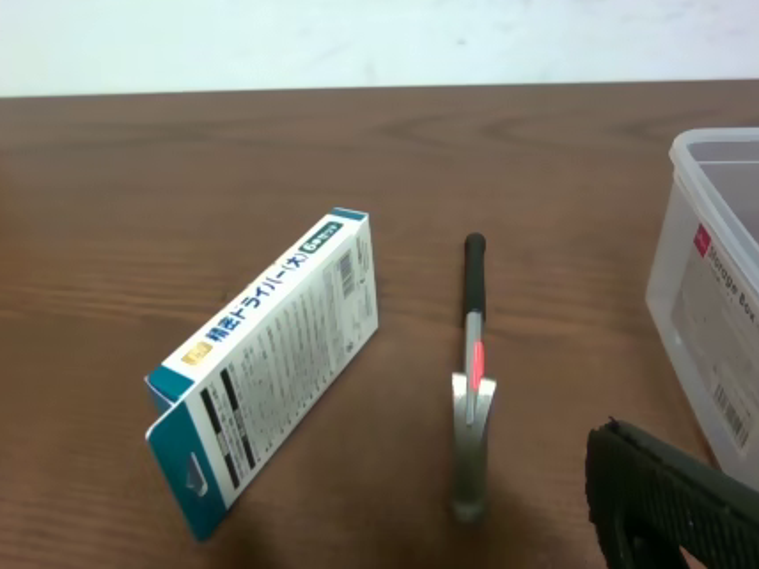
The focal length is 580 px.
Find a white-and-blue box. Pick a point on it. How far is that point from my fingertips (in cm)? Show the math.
Where the fingertips would meet: pixel (294, 454), depth ~ 9.5 cm
White-and-blue box: pixel (268, 362), depth ~ 24.4 cm
Forward = object depth - fingertip depth = 24.4 - 9.5 = 14.9 cm
Right of the fingertips ~ -1.3 cm
Down from the fingertips ~ 1.4 cm
Total distance = sqrt(forward**2 + right**2 + down**2) = sqrt(14.9**2 + (-1.3)**2 + 1.4**2) = 15.0 cm
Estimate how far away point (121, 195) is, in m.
0.47
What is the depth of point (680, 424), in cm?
26.5
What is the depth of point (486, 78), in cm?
58.1
